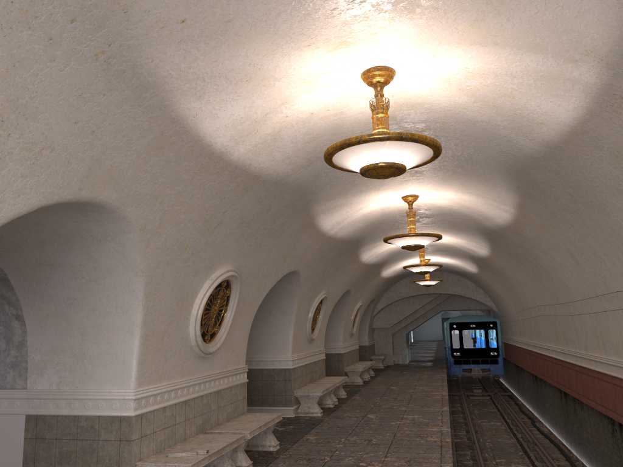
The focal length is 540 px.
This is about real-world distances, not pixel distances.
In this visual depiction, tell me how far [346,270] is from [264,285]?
513 cm

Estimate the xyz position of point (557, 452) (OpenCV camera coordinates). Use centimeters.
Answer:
(538, 478, 1180)

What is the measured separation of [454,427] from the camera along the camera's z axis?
48.7 ft

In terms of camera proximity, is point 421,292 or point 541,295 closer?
point 541,295

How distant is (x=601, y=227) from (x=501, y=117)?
2164 mm

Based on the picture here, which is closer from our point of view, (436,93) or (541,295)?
(436,93)

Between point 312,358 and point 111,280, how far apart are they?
8.25m

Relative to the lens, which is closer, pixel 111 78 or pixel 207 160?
pixel 111 78

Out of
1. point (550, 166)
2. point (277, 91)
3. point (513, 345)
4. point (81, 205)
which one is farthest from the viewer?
point (513, 345)

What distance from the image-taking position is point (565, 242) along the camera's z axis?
26.2 feet

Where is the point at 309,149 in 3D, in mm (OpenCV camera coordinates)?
(-17, -964, 6171)

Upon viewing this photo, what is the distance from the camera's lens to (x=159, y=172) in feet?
15.5

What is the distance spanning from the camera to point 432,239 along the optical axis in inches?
356

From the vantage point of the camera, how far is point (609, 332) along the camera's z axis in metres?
8.04

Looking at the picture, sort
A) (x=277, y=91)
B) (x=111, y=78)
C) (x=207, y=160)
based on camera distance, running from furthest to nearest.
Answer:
(x=207, y=160) > (x=277, y=91) > (x=111, y=78)

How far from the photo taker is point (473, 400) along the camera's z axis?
20.8m

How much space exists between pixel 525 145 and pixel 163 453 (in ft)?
16.8

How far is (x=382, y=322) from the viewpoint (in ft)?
79.4

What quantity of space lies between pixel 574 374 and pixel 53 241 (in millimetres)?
9827

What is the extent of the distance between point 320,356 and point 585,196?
9.13 m

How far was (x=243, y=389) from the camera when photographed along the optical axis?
8492 millimetres

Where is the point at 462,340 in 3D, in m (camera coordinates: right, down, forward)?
(6.24, 4.42, 22.35)

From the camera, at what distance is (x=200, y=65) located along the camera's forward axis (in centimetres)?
393
